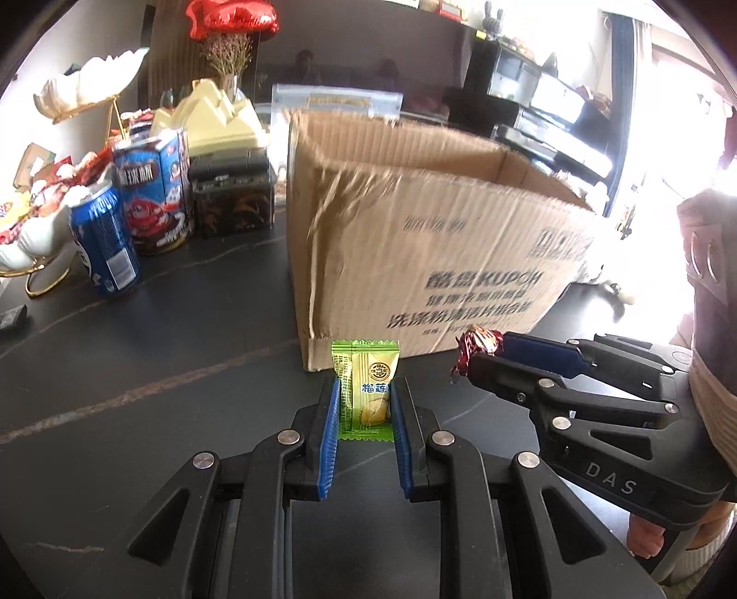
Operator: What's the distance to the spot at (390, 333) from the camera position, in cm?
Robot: 18.9 centimeters.
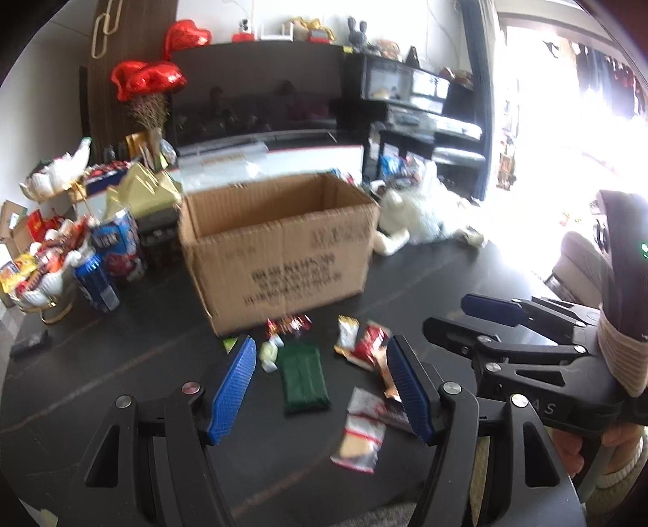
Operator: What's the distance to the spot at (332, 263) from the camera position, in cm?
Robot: 31.8 centimeters.
